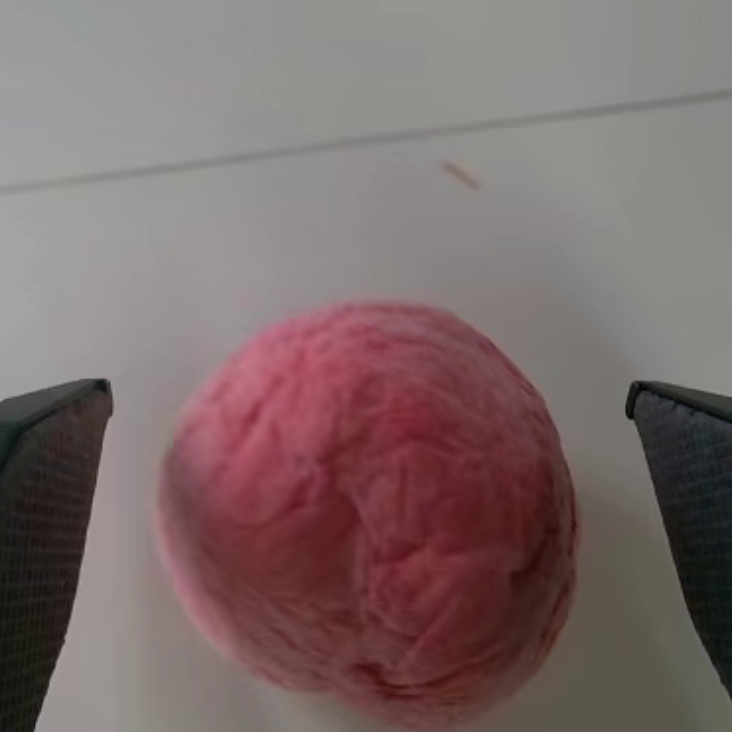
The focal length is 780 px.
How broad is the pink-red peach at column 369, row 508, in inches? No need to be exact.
roughly 2 inches

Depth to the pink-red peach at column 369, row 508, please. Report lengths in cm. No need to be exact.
Estimated at 8 centimeters.

